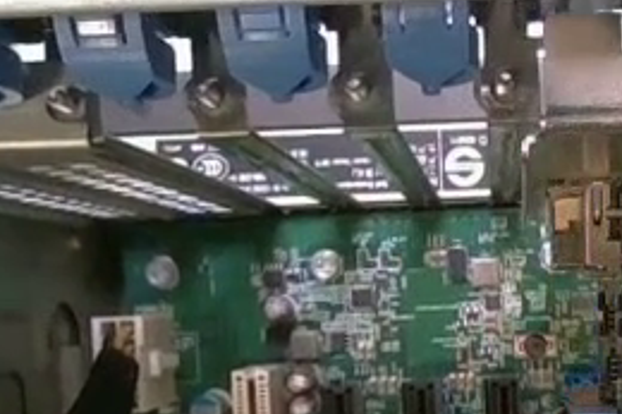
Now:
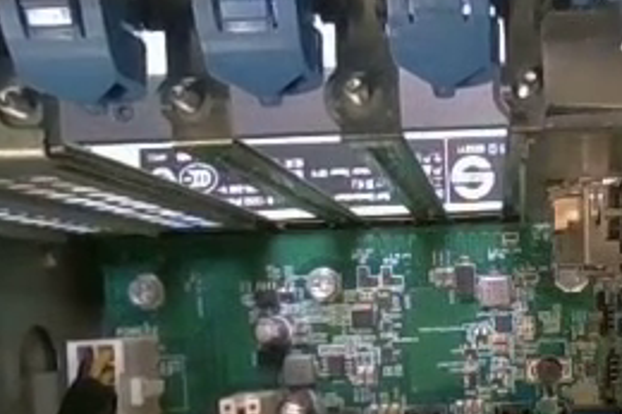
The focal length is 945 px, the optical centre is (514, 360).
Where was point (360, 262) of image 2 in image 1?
[360, 245]
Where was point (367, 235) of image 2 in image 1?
[366, 220]
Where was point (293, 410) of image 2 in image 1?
[299, 381]
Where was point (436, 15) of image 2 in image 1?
[423, 25]
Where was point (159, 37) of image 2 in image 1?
[186, 42]
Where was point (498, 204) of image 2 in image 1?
[487, 191]
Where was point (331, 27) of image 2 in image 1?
[334, 34]
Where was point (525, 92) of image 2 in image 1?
[501, 90]
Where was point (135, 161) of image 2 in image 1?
[155, 151]
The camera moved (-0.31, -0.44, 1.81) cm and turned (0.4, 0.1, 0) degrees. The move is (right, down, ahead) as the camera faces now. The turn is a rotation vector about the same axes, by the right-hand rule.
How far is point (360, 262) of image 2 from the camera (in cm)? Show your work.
Same point in image 1: (360, 245)
Lens distortion: small
Corrected for the turn = (360, 245) rotated by (-0.4, -0.1, 0) degrees = (358, 252)
Disparity in y = 252 - 262 = -10 px
Pixels from centre = 252 - 360 = -108 px
Depth = (focal length · move down - pixels from centre · move ahead) / disparity = (945 · (-0.44) - (-108) · 1.81) / (-10) = (-415.8 - (-195.48)) / (-10) = -220.32 / (-10) = 22.0 cm
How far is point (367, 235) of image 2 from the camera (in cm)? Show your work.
Same point in image 1: (366, 220)
Lens distortion: small
Corrected for the turn = (366, 220) rotated by (-0.4, -0.1, 0) degrees = (364, 227)
Disparity in y = 227 - 235 = -8 px, too small to triangulate
Estimated depth ≈ 22.2 cm
